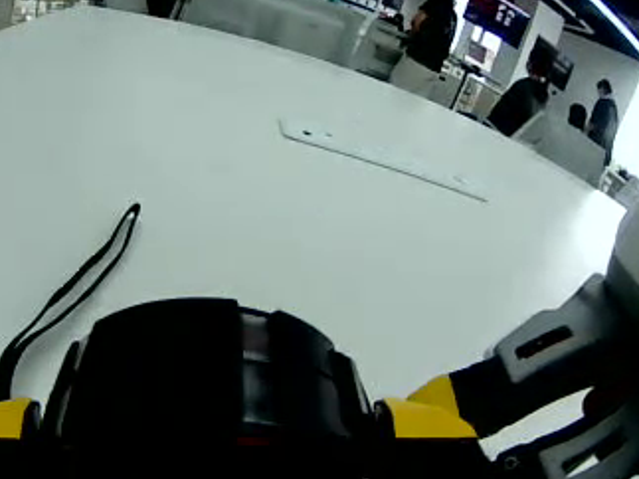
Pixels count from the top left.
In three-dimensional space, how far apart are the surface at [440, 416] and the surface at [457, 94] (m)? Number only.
3.725

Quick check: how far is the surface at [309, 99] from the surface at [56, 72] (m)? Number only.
0.362

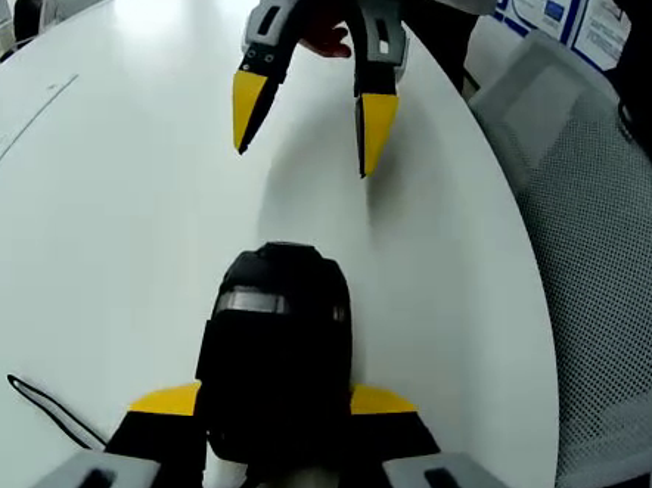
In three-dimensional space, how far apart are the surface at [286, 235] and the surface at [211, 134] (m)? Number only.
0.126

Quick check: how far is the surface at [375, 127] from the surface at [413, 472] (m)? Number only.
0.159

